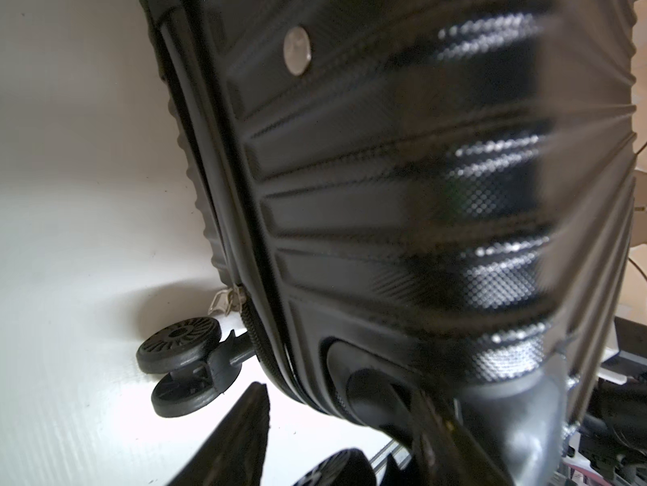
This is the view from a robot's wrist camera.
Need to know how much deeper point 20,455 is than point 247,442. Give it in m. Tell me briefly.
Along the viewing axis, point 20,455 lies beyond point 247,442 by 0.096m.
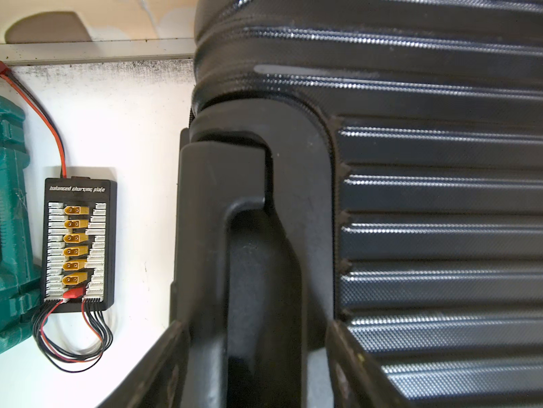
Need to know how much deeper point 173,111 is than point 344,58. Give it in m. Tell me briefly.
Along the viewing axis, point 173,111 lies beyond point 344,58 by 0.176m.
